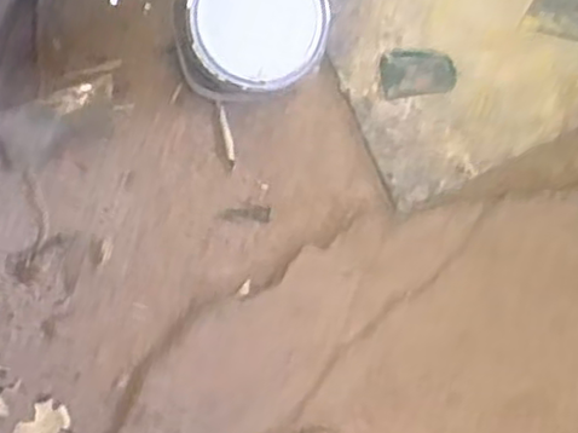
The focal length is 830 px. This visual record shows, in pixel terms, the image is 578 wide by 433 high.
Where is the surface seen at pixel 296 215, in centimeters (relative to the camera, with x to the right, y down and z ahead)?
(1.0, -0.1, 106.4)

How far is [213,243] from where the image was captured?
3.458ft

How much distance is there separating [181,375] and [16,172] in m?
0.324

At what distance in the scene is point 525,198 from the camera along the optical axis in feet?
3.617

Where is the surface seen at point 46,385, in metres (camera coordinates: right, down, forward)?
(-0.300, 0.208, 1.024)

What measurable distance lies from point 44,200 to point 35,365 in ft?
0.671

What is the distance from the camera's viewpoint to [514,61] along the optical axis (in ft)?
3.571

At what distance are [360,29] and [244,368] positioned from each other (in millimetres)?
454

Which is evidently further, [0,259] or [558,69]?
[558,69]

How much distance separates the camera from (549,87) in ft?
3.636

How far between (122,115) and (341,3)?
0.311m

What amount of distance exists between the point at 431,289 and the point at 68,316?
0.462 meters

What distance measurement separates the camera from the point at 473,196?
3.589 ft

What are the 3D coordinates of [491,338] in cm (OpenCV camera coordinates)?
(26.4, 15.8, 110.5)

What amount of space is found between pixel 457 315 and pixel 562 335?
149 millimetres

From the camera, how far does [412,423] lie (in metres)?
1.097

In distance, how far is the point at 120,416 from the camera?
1032 mm

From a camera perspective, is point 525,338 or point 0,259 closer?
point 0,259

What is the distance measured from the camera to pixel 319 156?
3.473 feet

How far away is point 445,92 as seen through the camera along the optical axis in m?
1.076
